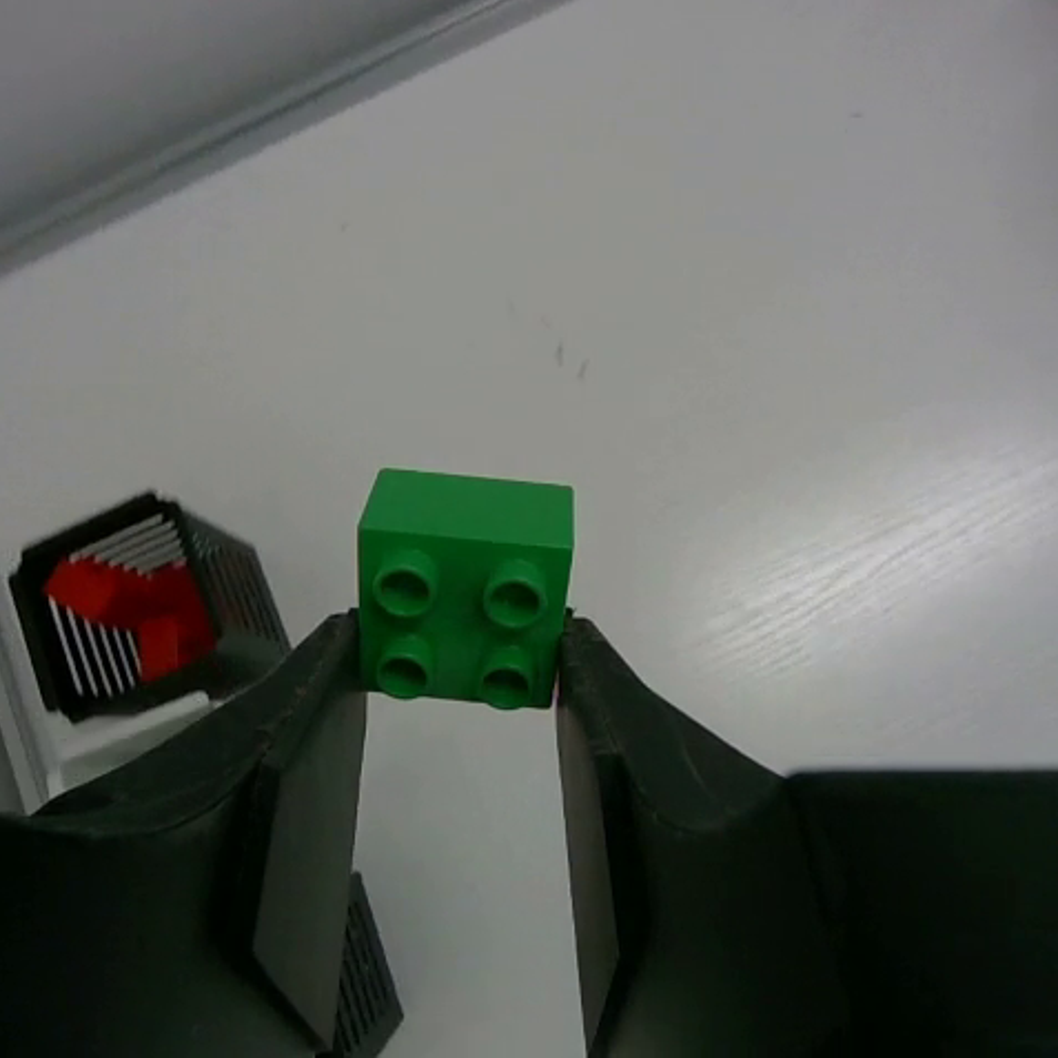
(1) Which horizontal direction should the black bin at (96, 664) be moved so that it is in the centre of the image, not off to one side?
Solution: right
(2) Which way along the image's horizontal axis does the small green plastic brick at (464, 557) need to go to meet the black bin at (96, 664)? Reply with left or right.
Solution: left
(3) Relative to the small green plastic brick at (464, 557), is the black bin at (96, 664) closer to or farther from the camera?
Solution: farther
